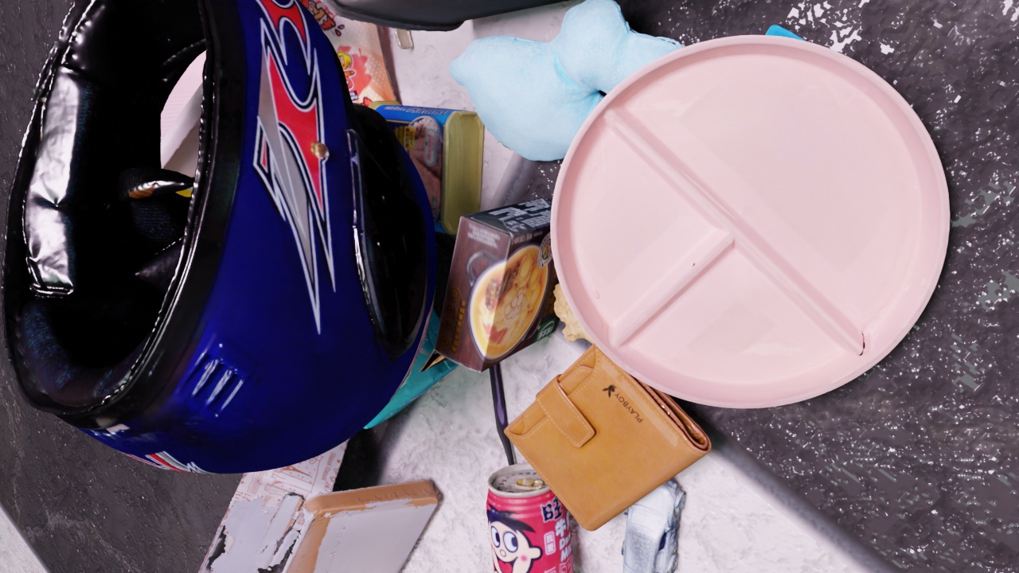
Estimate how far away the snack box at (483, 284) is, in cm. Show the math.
Edges: (524, 201), (486, 369)
Physical span across the view ≈ 12.7 cm
Apparent span = √((524 - 486)² + (369 - 201)²) = 172 px
Focal length ≈ 730 px
Depth = focal length × physical span / apparent span = 730 × 12.7 / 172 = 53.9 cm
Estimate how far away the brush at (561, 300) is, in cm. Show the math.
Edges: (777, 26), (562, 332)
Physical span across the view ≈ 25.4 cm
Apparent span = √((777 - 562)² + (332 - 26)²) = 374 px
Depth = focal length × physical span / apparent span = 730 × 25.4 / 374 = 49.6 cm
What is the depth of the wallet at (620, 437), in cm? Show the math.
Edges: (556, 376), (653, 491)
Physical span across the view ≈ 11.0 cm
Apparent span = √((653 - 556)² + (491 - 376)²) = 150 px
Depth = focal length × physical span / apparent span = 730 × 11.0 / 150 = 53.5 cm
